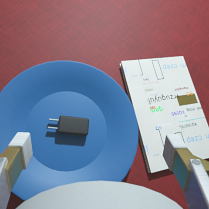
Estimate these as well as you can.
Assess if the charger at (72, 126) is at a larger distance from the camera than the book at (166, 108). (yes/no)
no
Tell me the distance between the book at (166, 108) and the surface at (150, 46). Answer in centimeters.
13.8 centimeters
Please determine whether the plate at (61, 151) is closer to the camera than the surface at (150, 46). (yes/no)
yes
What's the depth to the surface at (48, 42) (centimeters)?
35.7 centimeters
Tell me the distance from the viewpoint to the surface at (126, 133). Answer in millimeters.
324 millimeters
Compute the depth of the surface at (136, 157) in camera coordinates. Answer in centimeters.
33.3 centimeters
